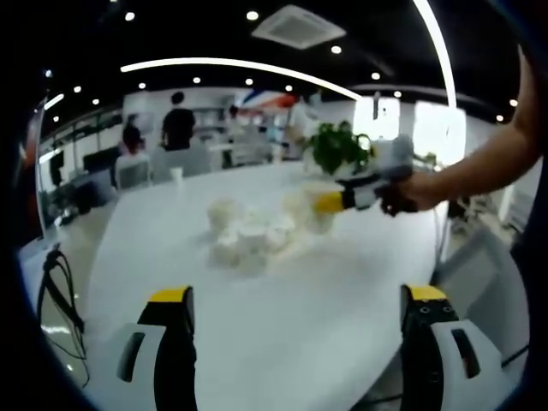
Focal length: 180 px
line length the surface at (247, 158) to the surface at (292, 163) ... 149 centimetres
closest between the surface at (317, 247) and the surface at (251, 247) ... the surface at (251, 247)
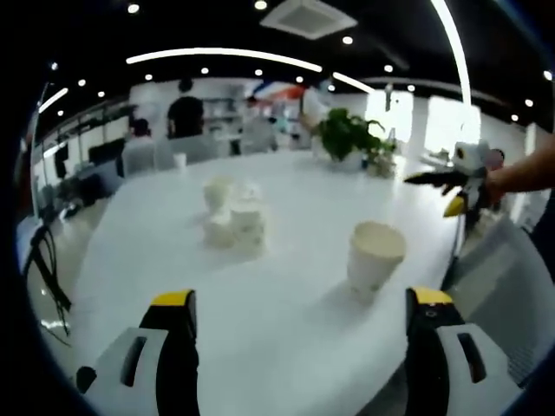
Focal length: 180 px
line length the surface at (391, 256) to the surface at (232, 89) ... 558 centimetres
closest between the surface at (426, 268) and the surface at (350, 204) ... the surface at (426, 268)
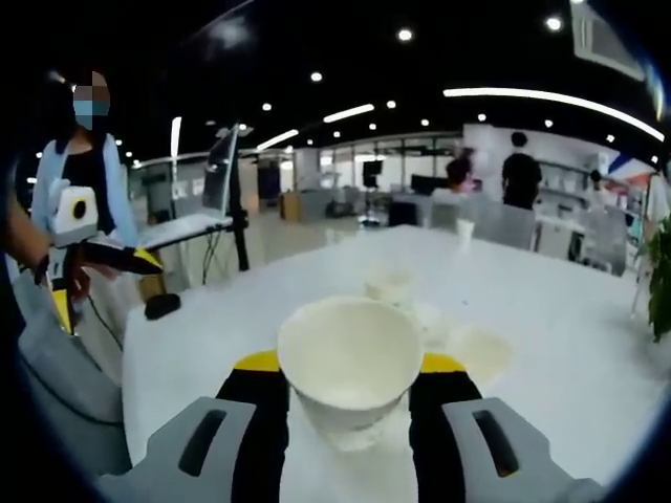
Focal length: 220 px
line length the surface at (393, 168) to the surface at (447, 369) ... 579 centimetres
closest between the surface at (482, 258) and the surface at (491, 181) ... the surface at (482, 258)
